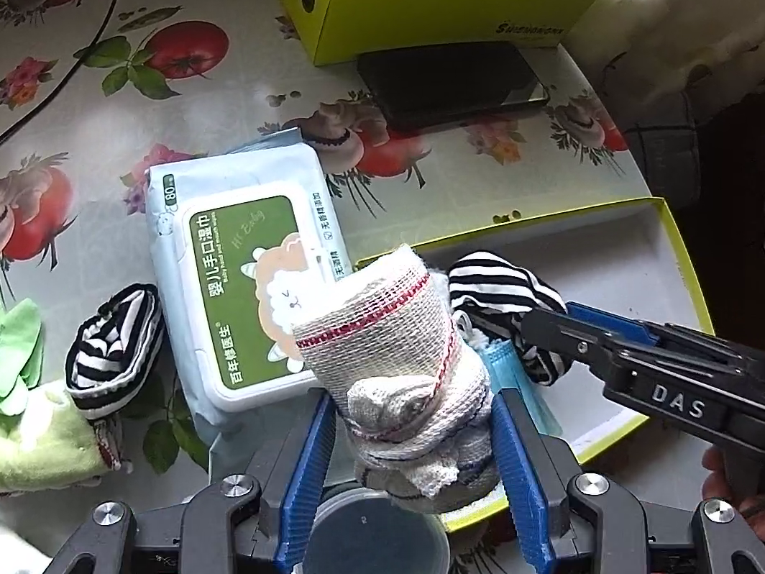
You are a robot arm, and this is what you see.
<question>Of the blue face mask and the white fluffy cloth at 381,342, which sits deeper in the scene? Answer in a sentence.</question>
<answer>It would be the blue face mask.</answer>
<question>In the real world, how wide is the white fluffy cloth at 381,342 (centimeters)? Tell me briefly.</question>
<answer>Somewhere near 4.0 cm.</answer>
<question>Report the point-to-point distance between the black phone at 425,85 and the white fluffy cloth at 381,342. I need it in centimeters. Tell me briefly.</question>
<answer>Around 27.1 cm.</answer>
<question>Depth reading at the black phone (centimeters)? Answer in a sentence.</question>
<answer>It's 31.7 cm away.</answer>
